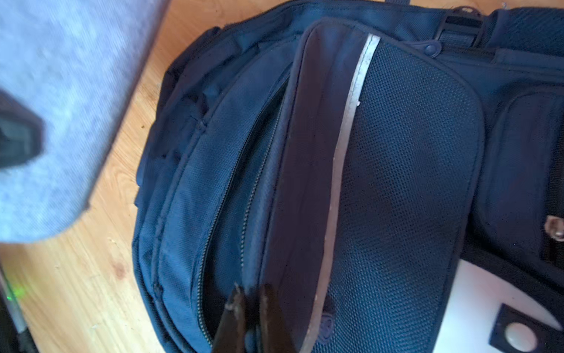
Let me know the depth of the spot at x=339, y=184. A rough figure will do. Use a full sentence.
The camera's distance to the spot at x=339, y=184 comes out to 0.15m.
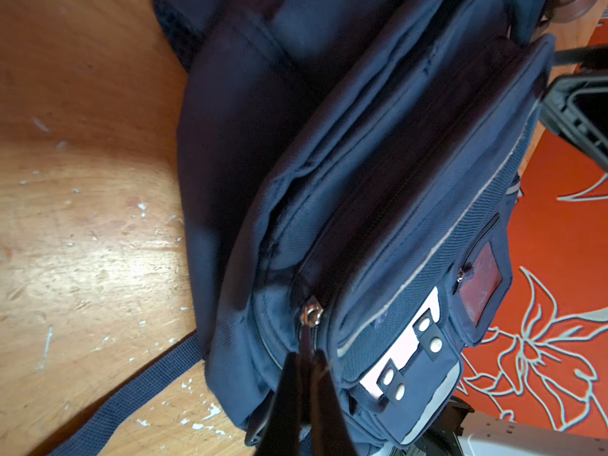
Let me know the depth of the spot at x=415, y=173. A rough figure will do. Use a full sentence.
The camera's distance to the spot at x=415, y=173 comes out to 0.10m.
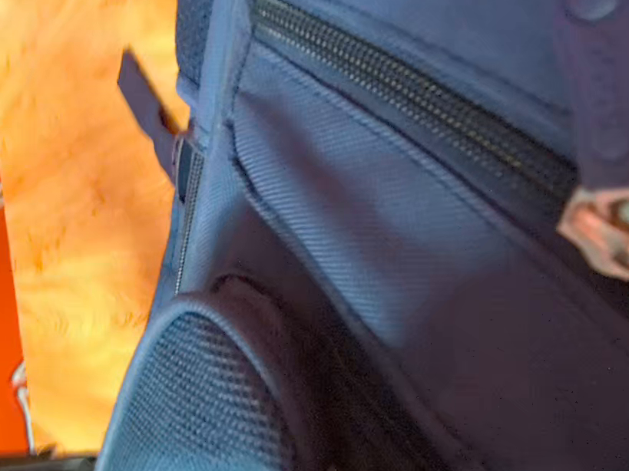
Let me know the depth of the spot at x=221, y=351. A rough figure will do. Use a full sentence.
The camera's distance to the spot at x=221, y=351 comes out to 0.11m.
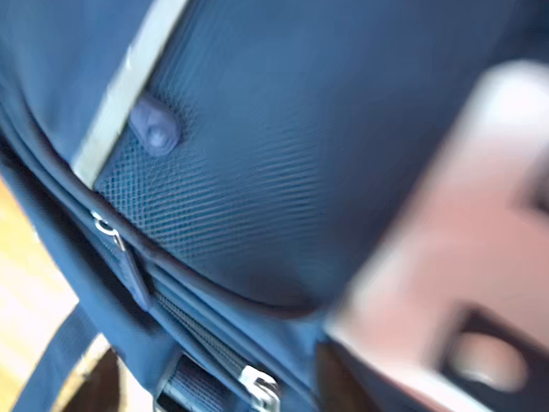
Let me know the depth of the spot at x=539, y=159. A rough figure will do. Use a full sentence.
The camera's distance to the spot at x=539, y=159 comes out to 0.11m.
